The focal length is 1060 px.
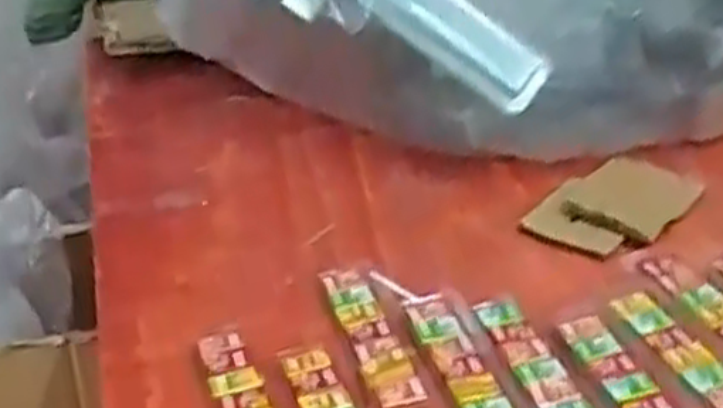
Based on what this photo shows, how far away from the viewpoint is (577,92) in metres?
0.77

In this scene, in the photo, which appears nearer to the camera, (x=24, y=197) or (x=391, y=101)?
(x=391, y=101)

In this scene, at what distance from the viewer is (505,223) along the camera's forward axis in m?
0.71

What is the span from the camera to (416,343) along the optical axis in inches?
23.03

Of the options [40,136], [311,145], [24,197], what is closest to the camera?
[311,145]

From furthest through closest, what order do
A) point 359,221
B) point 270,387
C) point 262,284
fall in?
point 359,221 → point 262,284 → point 270,387

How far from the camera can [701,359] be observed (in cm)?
57.1

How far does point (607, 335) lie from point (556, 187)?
0.16 m

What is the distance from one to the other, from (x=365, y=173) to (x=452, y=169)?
64mm

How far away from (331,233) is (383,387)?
0.561ft

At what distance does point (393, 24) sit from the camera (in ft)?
2.40

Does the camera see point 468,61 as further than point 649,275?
Yes

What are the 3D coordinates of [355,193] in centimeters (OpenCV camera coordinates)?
(-0.5, -0.7, 74.3)

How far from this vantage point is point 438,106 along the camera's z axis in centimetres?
76.4

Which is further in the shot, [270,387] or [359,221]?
[359,221]

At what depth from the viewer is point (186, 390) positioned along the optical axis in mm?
563

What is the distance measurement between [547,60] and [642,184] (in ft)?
0.36

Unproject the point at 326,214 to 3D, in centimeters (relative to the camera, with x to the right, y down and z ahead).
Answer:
(-2.3, 0.7, 71.3)

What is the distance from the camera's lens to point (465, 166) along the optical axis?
0.77 meters

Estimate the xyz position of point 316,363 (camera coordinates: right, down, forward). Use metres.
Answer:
(-0.024, 0.086, 0.572)

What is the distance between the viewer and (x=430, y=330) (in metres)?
0.59

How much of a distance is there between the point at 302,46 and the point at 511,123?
0.546 ft

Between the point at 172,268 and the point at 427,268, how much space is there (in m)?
0.17
